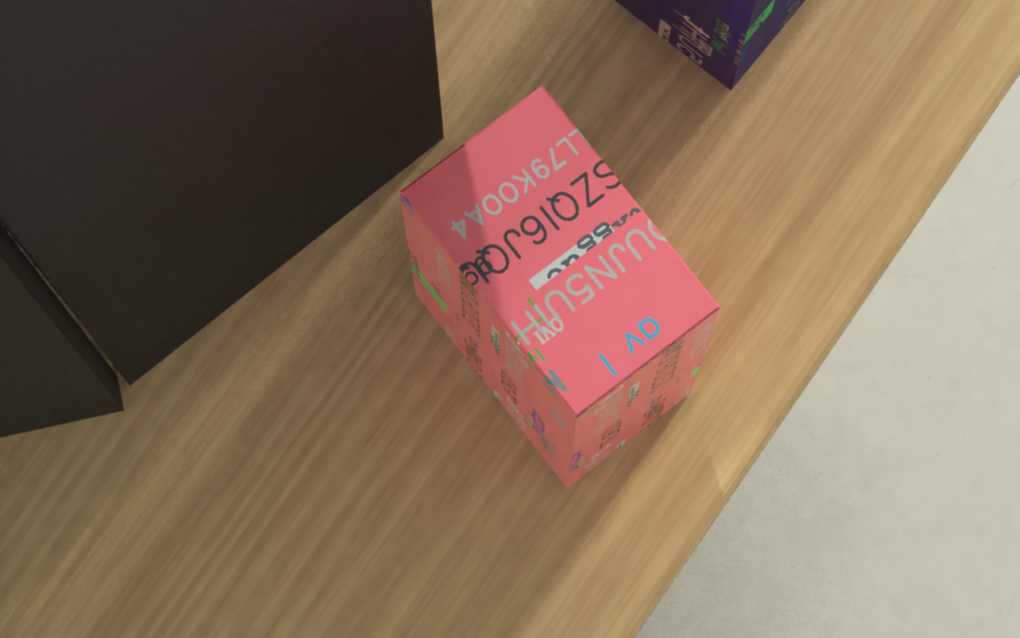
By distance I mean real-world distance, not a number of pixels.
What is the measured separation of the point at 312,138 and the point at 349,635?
0.680 ft

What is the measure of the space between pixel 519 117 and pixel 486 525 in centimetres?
20.5

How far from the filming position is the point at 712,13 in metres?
1.069

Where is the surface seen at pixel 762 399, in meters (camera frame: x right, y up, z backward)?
(0.098, -0.031, -1.113)

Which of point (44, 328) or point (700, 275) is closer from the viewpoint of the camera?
point (44, 328)

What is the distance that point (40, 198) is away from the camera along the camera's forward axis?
84.5cm

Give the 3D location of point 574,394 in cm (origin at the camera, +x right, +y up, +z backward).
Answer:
(2.1, -2.5, -94.3)

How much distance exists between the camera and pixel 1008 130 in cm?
206.5

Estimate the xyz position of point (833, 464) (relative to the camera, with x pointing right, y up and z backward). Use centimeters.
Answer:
(22.8, -10.2, -201.7)

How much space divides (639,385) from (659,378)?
22mm

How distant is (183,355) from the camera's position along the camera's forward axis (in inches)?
43.96

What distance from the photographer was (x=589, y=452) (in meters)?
1.053

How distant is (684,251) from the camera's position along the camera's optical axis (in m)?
1.124

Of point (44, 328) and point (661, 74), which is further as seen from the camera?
point (661, 74)

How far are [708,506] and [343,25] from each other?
28.5 centimetres

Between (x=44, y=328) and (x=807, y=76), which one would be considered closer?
(x=44, y=328)

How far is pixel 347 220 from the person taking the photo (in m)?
1.127

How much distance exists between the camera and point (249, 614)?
3.598ft

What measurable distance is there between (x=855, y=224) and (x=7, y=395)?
0.337 metres

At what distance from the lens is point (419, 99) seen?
3.468 ft

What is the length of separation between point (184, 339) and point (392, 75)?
0.548ft
